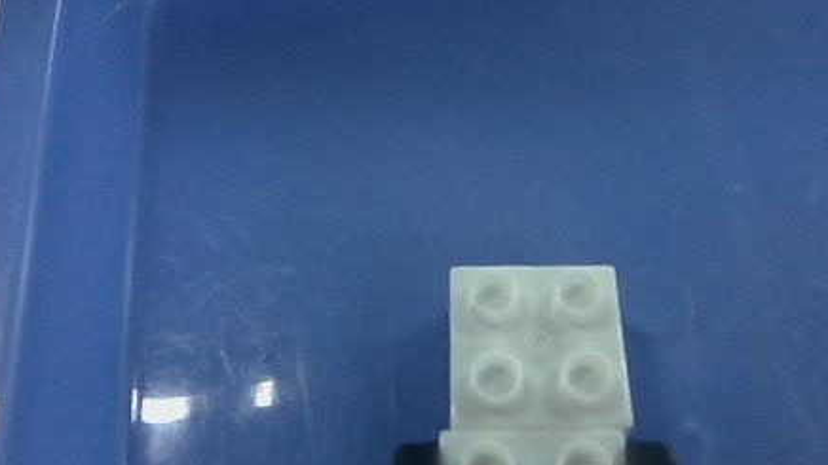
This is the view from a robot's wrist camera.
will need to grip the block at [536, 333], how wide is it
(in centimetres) 3.2cm
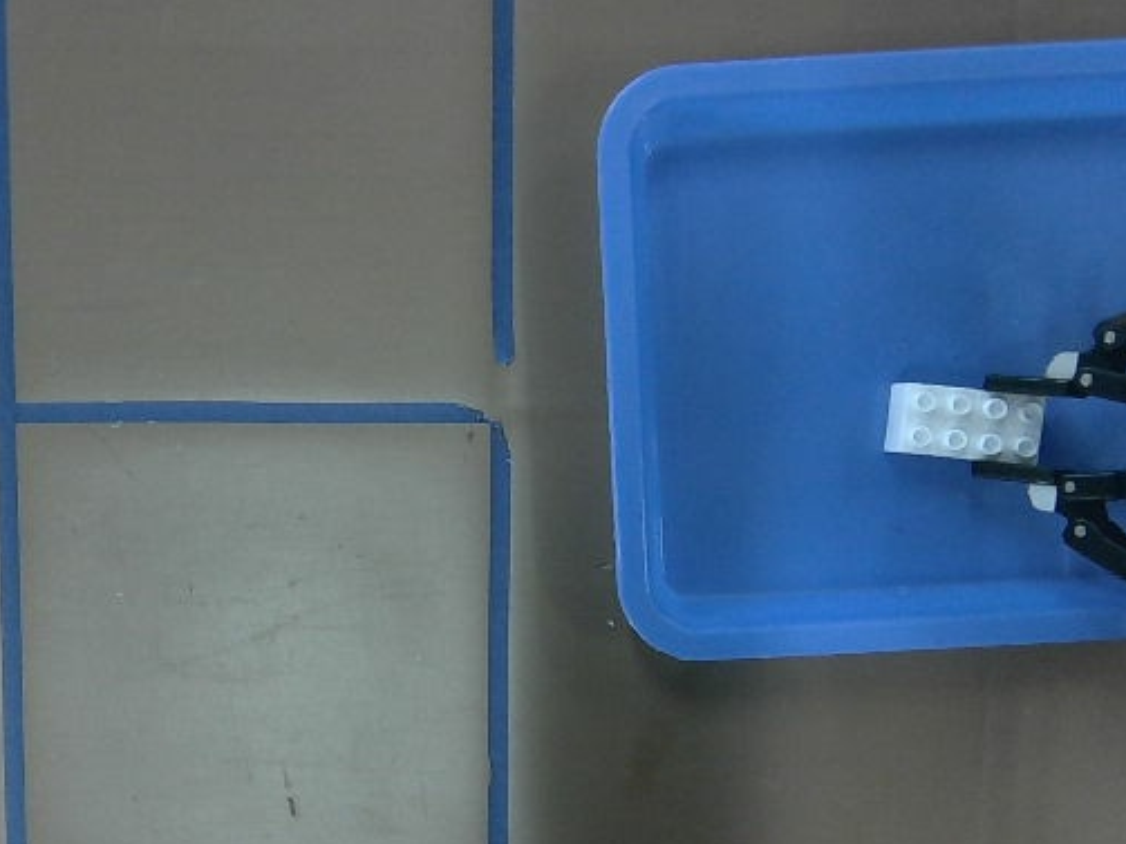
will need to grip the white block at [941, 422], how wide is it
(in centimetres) 3.3cm
